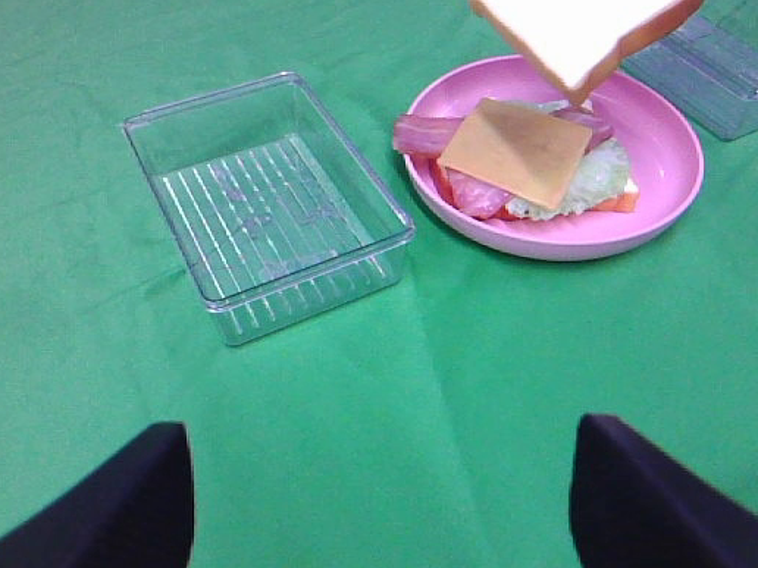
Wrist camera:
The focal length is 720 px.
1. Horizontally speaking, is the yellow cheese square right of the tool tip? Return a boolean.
True
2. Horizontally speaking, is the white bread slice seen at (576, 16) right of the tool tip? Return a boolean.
True
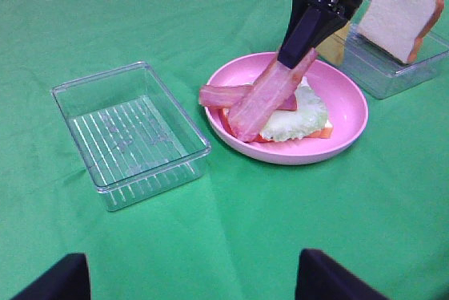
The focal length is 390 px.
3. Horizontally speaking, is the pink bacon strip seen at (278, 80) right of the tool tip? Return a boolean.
True
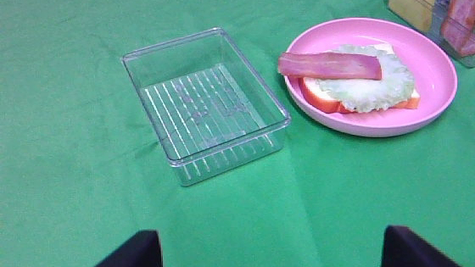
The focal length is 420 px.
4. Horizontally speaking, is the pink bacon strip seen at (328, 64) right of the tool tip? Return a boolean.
True
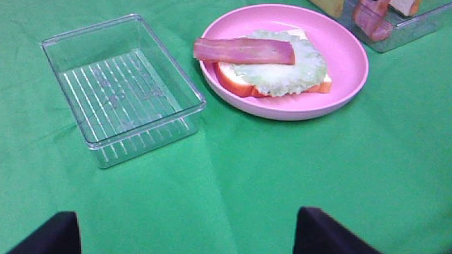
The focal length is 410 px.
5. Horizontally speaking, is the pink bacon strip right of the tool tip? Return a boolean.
True
